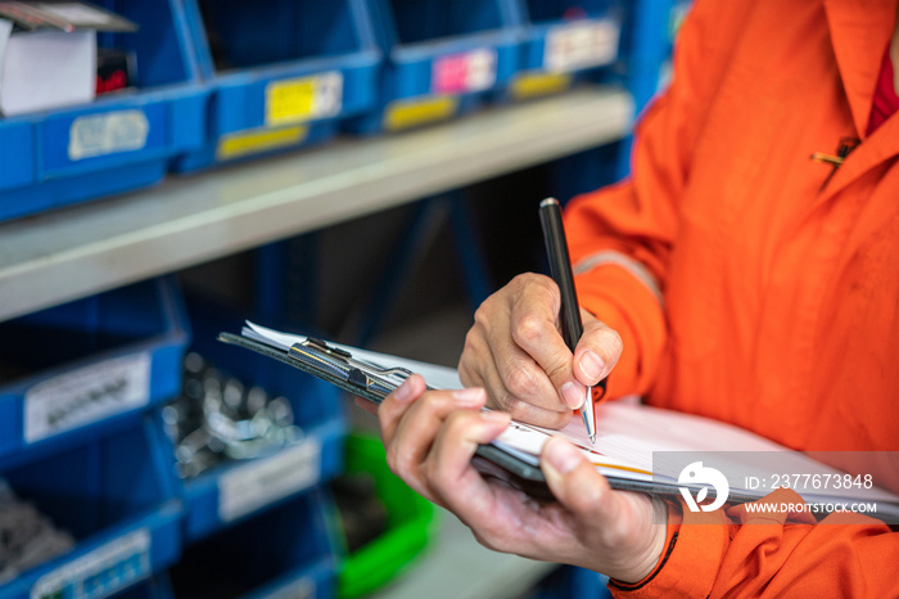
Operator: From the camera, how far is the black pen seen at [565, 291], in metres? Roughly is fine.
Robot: I'd say 0.78 m.
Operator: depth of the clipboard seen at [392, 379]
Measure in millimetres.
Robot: I'd say 722 mm.
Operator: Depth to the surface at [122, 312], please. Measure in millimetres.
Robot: 1094 mm, roughly.
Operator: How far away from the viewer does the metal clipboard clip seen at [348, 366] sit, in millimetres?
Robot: That's 716 mm.
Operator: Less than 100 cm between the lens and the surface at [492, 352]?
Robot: Yes
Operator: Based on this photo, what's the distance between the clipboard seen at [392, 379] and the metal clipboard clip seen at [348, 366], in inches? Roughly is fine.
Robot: Close to 1 in.
